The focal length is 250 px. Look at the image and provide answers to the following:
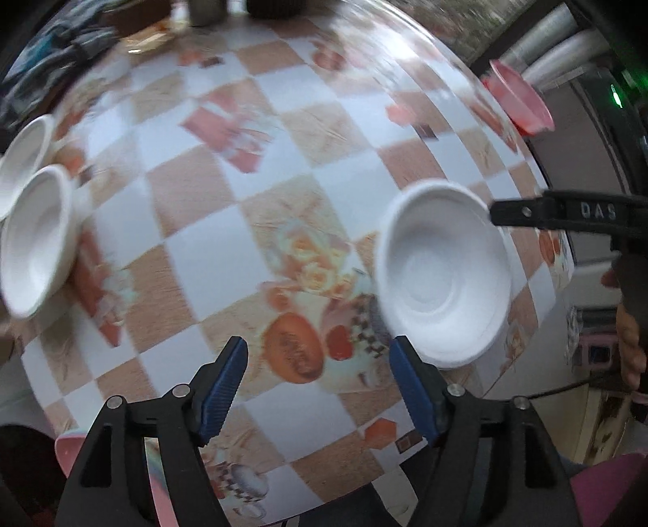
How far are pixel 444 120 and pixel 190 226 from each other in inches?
12.64

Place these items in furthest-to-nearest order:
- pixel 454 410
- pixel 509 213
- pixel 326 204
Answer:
pixel 326 204 > pixel 509 213 > pixel 454 410

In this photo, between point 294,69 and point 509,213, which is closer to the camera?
point 509,213

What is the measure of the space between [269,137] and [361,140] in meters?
0.089

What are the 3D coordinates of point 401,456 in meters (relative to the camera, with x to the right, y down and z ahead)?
(0.079, 0.183, 0.193)

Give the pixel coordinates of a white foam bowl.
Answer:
(444, 280)

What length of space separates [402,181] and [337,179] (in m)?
0.068

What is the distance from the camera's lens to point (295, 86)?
0.693 feet

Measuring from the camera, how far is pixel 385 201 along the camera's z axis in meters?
0.217

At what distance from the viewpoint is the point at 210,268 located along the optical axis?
176 millimetres

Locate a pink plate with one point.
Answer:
(69,446)

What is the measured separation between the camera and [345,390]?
188 mm

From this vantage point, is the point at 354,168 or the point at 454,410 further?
the point at 354,168

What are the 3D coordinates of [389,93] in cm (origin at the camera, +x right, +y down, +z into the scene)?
(8.1, -21.9, 24.0)

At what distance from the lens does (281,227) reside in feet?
0.631

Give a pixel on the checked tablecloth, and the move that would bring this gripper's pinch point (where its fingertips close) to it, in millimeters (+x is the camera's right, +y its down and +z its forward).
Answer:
[211,260], offset (-85, -45, 46)

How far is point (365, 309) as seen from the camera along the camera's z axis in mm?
202

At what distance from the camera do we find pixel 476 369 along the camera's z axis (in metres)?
0.229

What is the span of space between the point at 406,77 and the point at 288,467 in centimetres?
46.9

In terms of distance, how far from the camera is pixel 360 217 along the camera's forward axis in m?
0.208
